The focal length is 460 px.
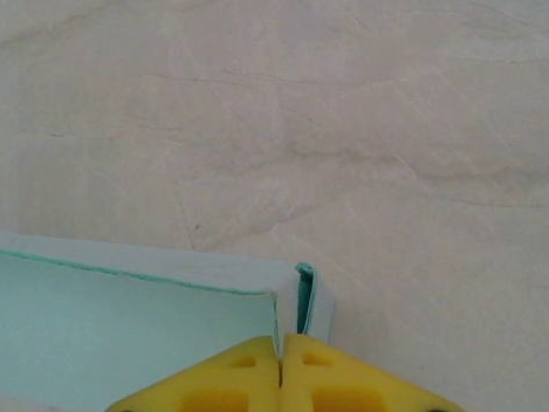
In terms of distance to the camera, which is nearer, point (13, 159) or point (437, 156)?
point (437, 156)

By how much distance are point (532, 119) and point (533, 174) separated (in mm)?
28

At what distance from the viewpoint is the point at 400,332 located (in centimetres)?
20.3

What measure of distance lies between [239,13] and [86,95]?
101 millimetres

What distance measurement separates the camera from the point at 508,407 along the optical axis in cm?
18.8

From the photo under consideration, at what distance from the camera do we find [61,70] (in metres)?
0.271

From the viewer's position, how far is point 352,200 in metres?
0.221

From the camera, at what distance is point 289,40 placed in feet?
0.823

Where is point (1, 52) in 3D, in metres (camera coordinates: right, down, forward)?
(-0.171, -0.097, 0.283)

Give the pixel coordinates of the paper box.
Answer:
(79, 322)

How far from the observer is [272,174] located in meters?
0.232

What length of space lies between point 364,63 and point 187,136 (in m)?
0.101

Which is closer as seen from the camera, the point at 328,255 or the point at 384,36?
the point at 328,255

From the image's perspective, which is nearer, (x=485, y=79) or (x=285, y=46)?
(x=485, y=79)

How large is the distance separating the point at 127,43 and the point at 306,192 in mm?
143

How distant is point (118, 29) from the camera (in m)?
0.272

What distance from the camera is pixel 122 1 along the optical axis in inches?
10.93

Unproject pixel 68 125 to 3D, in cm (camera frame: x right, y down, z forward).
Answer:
(-11.8, -4.6, 26.0)
